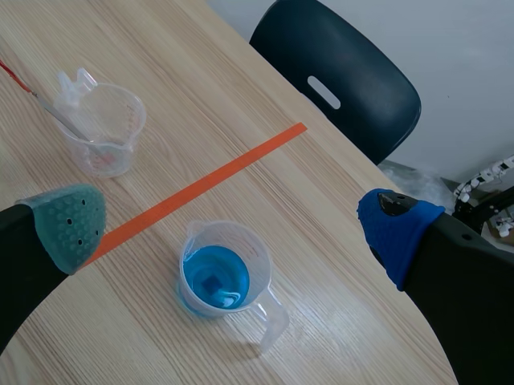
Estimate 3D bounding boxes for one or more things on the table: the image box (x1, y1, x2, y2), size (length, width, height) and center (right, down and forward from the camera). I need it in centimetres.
1. measuring cup: [179, 221, 289, 353], [15.5, 8.9, 8.4], [-1.7, 10.4, 35.2] cm
2. measuring cup: [54, 68, 146, 177], [10.9, 9.9, 8.7], [-19.2, -7.6, 38.7] cm

